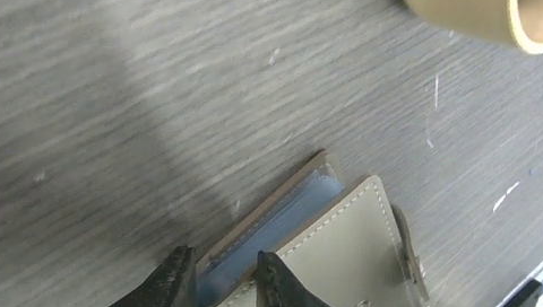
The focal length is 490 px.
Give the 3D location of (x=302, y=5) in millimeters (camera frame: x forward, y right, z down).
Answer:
(143, 8, -42)

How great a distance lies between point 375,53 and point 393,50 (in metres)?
0.010

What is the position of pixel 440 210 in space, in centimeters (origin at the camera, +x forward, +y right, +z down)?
(26.7, 8.9, 3.1)

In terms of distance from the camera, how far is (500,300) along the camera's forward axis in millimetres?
438

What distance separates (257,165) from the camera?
0.157m

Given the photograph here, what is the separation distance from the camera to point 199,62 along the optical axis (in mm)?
127

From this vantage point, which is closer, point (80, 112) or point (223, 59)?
point (80, 112)

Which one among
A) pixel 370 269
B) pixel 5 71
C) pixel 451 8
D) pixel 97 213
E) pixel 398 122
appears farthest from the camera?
pixel 398 122

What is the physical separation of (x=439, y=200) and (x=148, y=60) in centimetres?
19.1

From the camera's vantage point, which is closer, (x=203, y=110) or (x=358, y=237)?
(x=203, y=110)

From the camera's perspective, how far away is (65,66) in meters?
0.104

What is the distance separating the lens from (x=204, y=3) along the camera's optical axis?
0.397ft

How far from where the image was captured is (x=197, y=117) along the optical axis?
0.437 ft

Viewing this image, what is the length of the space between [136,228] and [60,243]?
22 mm

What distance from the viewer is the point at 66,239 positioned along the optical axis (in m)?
0.120

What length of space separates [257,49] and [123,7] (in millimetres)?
42

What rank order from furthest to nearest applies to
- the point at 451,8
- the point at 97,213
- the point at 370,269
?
1. the point at 370,269
2. the point at 451,8
3. the point at 97,213

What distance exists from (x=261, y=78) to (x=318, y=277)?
68 millimetres

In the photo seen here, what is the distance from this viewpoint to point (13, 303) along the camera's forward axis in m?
0.116

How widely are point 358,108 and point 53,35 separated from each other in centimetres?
11.1

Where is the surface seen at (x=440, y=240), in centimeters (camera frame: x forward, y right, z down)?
(28.5, 9.6, 5.1)

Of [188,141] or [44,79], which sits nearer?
[44,79]

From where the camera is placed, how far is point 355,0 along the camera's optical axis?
0.515 feet
